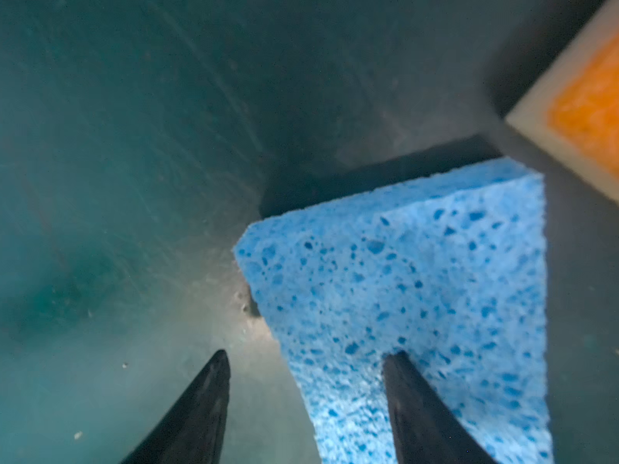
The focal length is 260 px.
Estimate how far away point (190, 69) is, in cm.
8.0
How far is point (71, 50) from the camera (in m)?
0.09
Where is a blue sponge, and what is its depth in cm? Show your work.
Pixel: (409, 266)
Opposite edges: (265, 318), (544, 310)
Apparent size = √((544 − 265)² + (318 − 310)²) = 279 px
Real size ≈ 7.8 cm
Depth = focal length × real size ÷ apparent size = 260 × 7.8 ÷ 279 = 7.3 cm
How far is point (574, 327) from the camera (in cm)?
8.1
